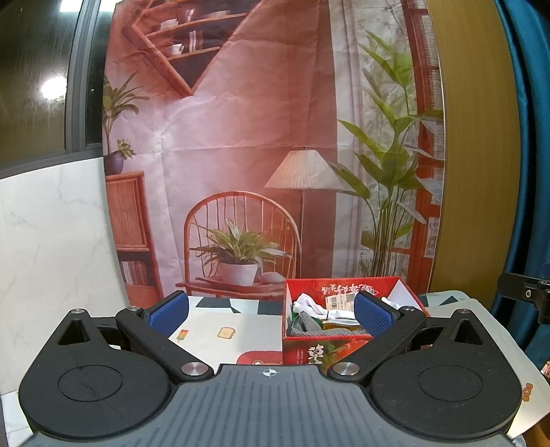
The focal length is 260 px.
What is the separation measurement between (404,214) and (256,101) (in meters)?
0.60

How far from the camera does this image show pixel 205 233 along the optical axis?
2.847ft

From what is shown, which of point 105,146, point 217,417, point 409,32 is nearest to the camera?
point 217,417

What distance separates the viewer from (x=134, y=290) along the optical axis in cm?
96.7

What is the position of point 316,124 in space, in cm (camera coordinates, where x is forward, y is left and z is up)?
(72.4, -14.0, 32.7)

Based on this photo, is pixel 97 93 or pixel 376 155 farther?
pixel 97 93

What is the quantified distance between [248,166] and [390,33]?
0.68 metres

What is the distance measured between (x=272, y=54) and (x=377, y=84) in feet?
1.13

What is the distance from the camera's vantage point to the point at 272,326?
651mm

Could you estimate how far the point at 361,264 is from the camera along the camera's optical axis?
2.783 feet

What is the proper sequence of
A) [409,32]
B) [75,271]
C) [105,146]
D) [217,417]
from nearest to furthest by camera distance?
[217,417] < [409,32] < [105,146] < [75,271]

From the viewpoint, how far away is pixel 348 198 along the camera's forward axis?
785 millimetres

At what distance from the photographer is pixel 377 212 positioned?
2.584 ft

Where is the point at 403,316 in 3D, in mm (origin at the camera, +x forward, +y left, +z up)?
(92, -55, -35)

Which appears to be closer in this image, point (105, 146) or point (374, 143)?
point (374, 143)

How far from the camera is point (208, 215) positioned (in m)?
0.85

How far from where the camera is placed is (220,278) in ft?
3.00

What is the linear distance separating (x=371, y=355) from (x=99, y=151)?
1.35 metres

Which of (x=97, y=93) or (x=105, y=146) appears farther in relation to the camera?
(x=97, y=93)

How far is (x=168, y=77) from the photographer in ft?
2.34

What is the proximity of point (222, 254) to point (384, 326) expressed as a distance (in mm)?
815

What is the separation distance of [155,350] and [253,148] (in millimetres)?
760

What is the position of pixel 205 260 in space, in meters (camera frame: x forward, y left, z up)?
(0.900, 0.231, -0.100)
